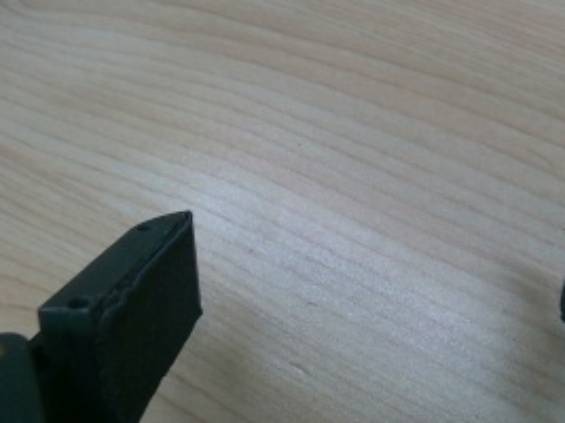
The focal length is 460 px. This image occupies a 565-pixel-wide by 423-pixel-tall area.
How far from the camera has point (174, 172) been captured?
5.33 inches

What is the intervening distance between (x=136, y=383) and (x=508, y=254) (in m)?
0.09

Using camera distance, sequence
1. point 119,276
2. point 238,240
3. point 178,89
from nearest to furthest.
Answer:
point 119,276
point 238,240
point 178,89

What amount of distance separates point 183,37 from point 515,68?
0.11 m

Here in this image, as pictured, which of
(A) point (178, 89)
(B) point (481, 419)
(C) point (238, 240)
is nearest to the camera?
(B) point (481, 419)

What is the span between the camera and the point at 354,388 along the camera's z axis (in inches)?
4.06

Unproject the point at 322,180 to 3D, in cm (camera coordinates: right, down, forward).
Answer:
(1.1, -0.8, 12.6)

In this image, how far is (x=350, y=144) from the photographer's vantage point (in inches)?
5.09

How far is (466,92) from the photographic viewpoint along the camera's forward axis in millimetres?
130

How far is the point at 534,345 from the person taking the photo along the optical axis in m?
0.10

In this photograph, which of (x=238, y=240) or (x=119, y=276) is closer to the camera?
(x=119, y=276)

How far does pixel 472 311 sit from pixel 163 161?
0.09m

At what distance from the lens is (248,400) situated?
0.349 ft

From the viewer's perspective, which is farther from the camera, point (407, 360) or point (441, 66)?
point (441, 66)

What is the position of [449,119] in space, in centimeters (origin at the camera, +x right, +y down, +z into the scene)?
(4.8, -2.6, 12.7)

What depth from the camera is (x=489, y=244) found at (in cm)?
11.0

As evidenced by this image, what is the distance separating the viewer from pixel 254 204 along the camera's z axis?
0.416 feet

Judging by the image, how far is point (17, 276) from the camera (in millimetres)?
131

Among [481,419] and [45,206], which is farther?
[45,206]

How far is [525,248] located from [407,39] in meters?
0.07

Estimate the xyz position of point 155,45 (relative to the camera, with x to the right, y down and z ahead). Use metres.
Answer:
(-0.041, -0.055, 0.157)

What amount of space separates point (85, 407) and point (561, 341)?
3.78 inches

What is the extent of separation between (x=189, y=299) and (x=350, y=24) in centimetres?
10.5
